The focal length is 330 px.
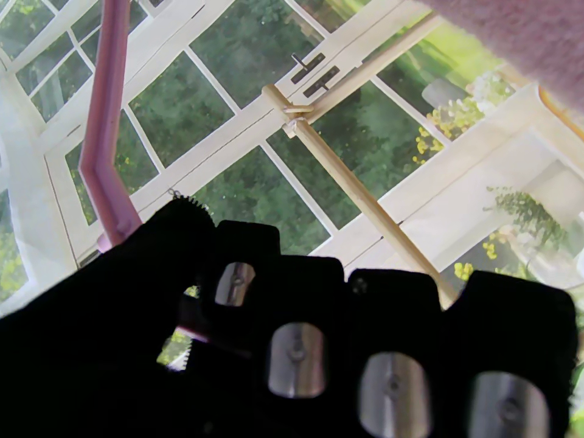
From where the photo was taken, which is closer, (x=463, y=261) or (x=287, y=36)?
(x=463, y=261)

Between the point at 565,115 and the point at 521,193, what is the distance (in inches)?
5.37

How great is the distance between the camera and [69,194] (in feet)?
2.155

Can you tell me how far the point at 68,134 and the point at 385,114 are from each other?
658 millimetres

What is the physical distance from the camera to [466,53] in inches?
21.11

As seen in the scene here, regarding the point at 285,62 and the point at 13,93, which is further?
the point at 13,93

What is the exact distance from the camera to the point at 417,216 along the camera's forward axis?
49.8 centimetres

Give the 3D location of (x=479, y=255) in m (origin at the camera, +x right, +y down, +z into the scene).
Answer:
(0.258, 0.051, 0.467)

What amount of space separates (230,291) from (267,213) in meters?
0.475

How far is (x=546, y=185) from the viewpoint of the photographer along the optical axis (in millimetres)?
472

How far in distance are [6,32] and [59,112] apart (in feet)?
1.069

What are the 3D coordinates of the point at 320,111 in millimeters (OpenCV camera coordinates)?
(28, -105, 324)

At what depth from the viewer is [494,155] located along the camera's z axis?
1.616 feet

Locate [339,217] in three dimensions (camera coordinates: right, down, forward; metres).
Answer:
(0.074, -0.002, 0.524)

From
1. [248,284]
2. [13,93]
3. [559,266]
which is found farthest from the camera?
[13,93]

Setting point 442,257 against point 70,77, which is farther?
point 70,77

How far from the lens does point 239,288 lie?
7.6 centimetres

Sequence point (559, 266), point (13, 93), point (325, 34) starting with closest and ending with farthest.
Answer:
point (559, 266), point (325, 34), point (13, 93)

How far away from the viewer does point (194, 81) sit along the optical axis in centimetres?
64.3

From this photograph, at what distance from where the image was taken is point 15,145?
0.723 m

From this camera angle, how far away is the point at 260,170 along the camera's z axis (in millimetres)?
568

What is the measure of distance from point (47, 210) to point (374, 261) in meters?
0.643

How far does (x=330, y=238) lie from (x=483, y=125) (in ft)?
0.928
